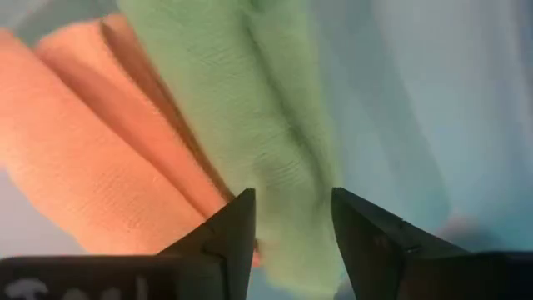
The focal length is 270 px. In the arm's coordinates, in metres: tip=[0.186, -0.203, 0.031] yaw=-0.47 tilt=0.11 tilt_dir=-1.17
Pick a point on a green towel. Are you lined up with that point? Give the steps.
Green towel: at (249, 125)
Where the gripper would land: (287, 174)
Gap right in the image ≈ -0.017 m
Gap up in the image ≈ 0.023 m
Image right, in the arm's axes = (cos(yaw), sin(yaw)) = (cos(-0.47), sin(-0.47)) = (0.892, -0.453)
Image up, in the arm's axes = (-sin(yaw), cos(yaw)) = (0.453, 0.892)
Move = gap right · image right + gap up · image up = -0.017 · (0.892, -0.453) + 0.023 · (0.453, 0.892) = (-0.005, 0.028) m
Goal = tip + move = (0.186, -0.203) + (-0.005, 0.028) = (0.181, -0.175) m
Distance to move = √((-0.005)² + 0.028²) = 0.028 m
Lined up (within 0.02 m)? 0.028 ≥ 0.02, so no
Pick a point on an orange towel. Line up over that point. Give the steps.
Orange towel: at (92, 158)
Where the gripper would land: (287, 174)
Gap right in the image ≈ -0.080 m
Gap up in the image ≈ 0.014 m
Image right, in the arm's axes = (cos(yaw), sin(yaw)) = (cos(-0.47), sin(-0.47)) = (0.892, -0.453)
Image up, in the arm's axes = (-sin(yaw), cos(yaw)) = (0.453, 0.892)
Move = gap right · image right + gap up · image up = -0.080 · (0.892, -0.453) + 0.014 · (0.453, 0.892) = (-0.065, 0.049) m
Goal = tip + move = (0.186, -0.203) + (-0.065, 0.049) = (0.121, -0.154) m
Distance to move = √((-0.065)² + 0.049²) = 0.081 m
Lined up before the move (within 0.02 m)? 0.081 ≥ 0.02, so no
